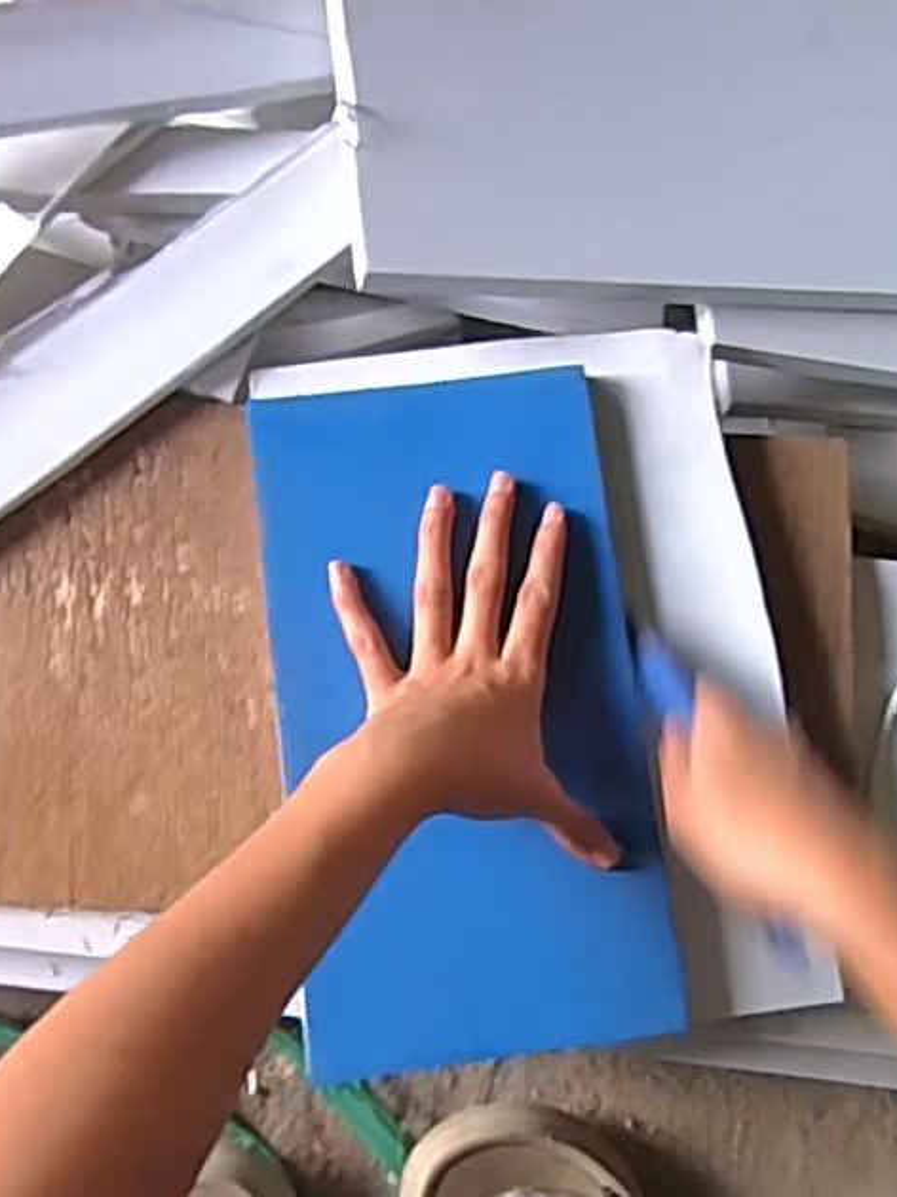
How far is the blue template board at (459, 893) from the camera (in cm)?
47.6
